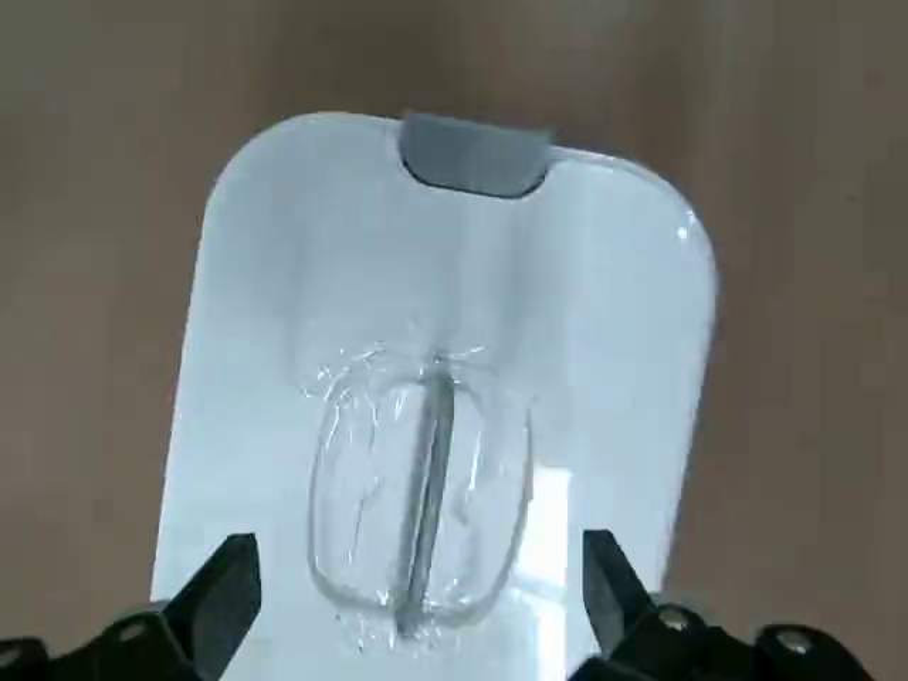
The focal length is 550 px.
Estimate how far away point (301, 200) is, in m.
0.247
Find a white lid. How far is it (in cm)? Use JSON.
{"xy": [578, 283], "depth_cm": 24.8}
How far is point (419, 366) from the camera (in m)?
0.253
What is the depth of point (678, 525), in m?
0.263
